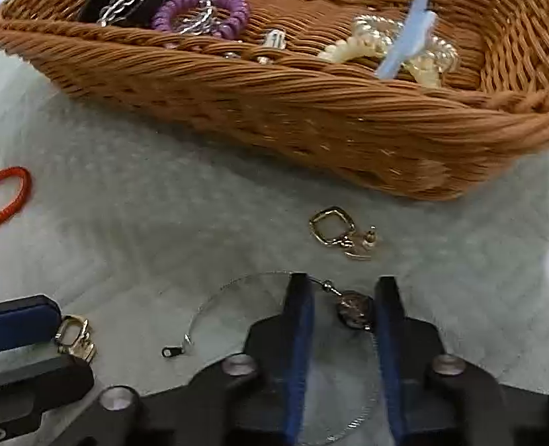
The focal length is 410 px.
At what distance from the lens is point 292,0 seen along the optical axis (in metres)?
0.23

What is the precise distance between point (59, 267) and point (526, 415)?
0.515 feet

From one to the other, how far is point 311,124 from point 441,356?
0.240 feet

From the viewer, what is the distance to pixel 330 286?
12.7cm

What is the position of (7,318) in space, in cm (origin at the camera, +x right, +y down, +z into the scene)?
(-9.0, 3.3, 11.2)

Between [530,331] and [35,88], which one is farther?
[35,88]

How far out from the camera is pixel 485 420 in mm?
59

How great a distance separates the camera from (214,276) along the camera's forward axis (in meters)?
0.14

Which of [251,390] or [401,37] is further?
[401,37]

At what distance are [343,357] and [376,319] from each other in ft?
0.05

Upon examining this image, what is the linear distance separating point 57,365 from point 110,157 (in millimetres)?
100

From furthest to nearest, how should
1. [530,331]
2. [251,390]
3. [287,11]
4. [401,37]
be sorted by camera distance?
[287,11] → [401,37] → [530,331] → [251,390]

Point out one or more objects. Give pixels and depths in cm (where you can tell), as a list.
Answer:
- brown wicker basket (319, 122)
- blue clip (405, 35): 13.7 cm

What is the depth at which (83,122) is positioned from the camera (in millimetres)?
195

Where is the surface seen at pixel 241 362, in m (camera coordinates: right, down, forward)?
(-0.008, 0.030, 0.084)

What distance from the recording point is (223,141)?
0.565 ft

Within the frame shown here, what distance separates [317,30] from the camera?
0.20 metres

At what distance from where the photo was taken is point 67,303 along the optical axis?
135mm
